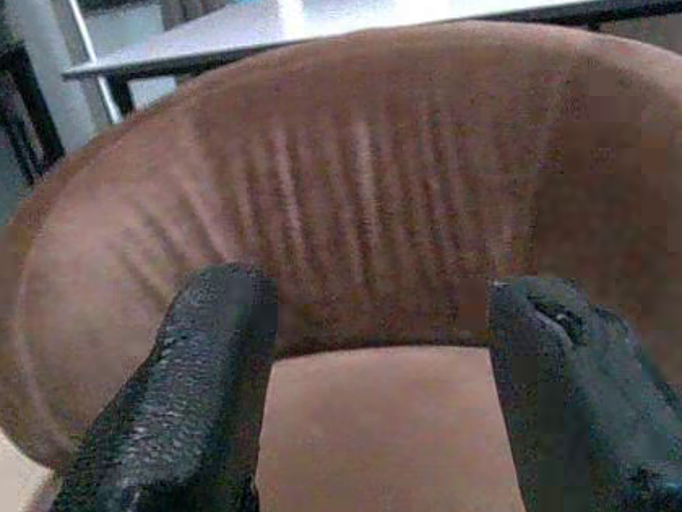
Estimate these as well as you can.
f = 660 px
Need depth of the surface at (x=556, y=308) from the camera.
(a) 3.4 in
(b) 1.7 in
(a) 3.4 in
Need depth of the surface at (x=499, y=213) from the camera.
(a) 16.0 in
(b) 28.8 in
(b) 28.8 in
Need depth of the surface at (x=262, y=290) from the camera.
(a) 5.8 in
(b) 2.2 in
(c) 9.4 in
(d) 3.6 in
(d) 3.6 in
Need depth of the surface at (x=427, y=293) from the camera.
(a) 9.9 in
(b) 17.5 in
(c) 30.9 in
(c) 30.9 in
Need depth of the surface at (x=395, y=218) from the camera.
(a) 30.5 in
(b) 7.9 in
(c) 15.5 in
(a) 30.5 in
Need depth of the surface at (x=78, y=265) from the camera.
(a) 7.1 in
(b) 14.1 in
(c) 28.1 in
(c) 28.1 in
